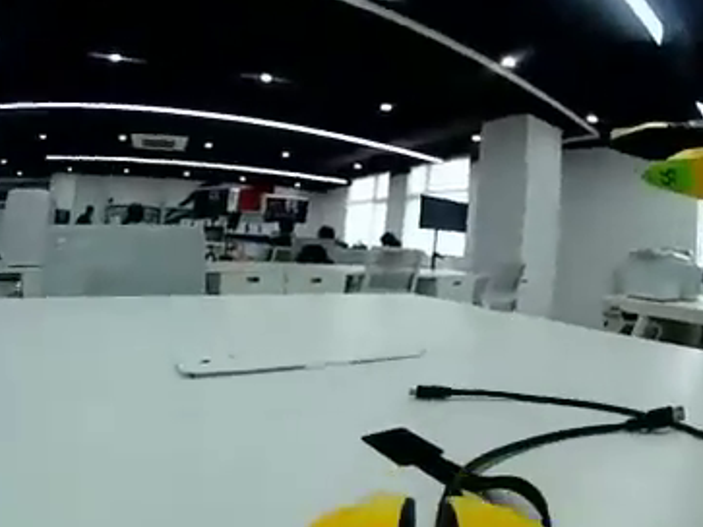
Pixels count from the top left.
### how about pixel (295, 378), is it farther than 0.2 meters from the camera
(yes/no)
yes

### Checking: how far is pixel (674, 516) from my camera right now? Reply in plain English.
I'd estimate 0.127 meters.

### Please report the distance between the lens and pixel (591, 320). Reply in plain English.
Roughly 4.026 meters from the viewpoint.

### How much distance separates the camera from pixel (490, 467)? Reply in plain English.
Pixel (490, 467) sits about 0.209 meters away.

